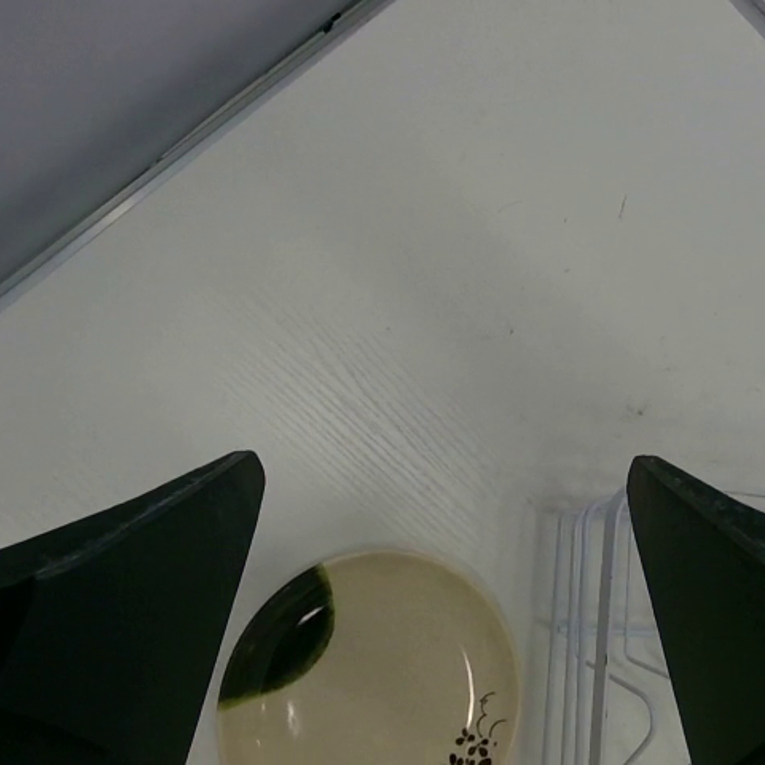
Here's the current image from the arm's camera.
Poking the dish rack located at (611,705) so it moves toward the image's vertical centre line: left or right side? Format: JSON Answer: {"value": "right"}
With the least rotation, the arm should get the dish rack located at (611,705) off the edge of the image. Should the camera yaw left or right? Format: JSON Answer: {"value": "left"}
